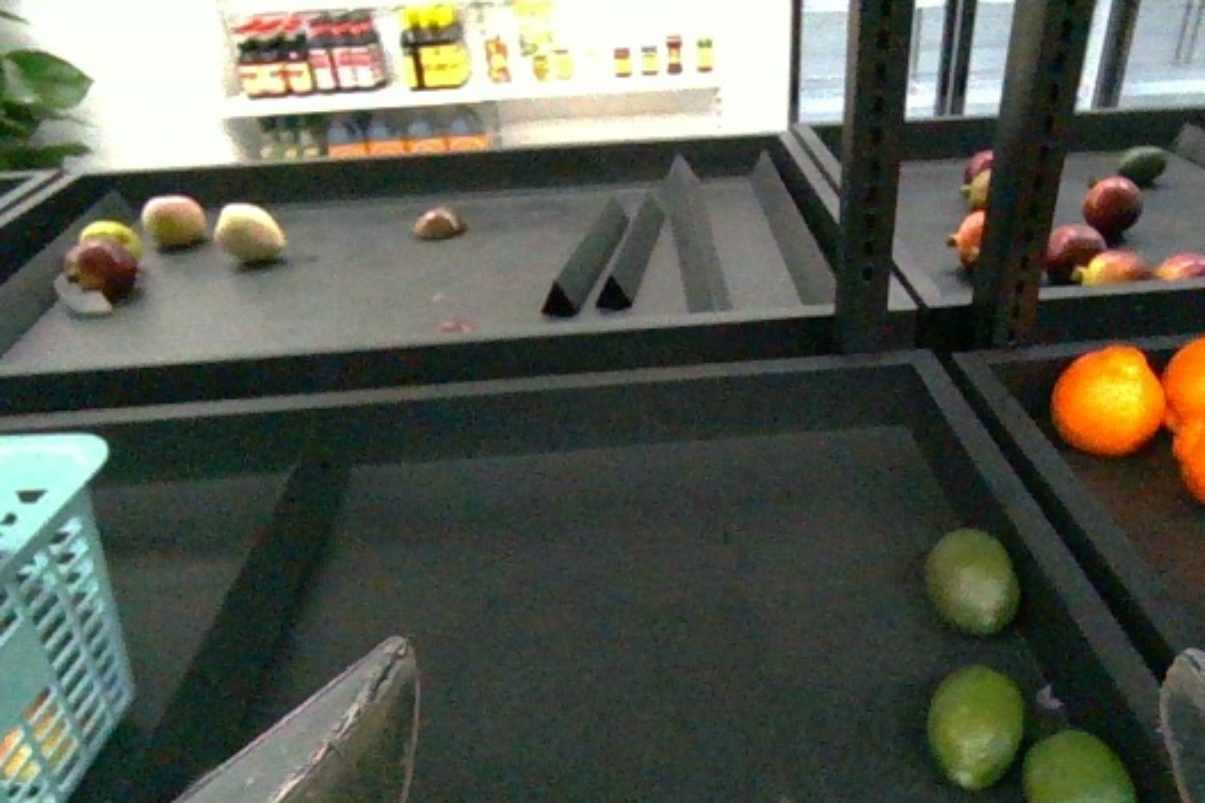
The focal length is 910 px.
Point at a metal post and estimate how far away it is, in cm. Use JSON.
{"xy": [1025, 199], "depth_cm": 81.8}
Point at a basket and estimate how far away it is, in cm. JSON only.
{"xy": [58, 669], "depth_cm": 52.3}
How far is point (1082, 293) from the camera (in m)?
0.946
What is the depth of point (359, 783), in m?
0.084
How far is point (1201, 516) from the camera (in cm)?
76.7
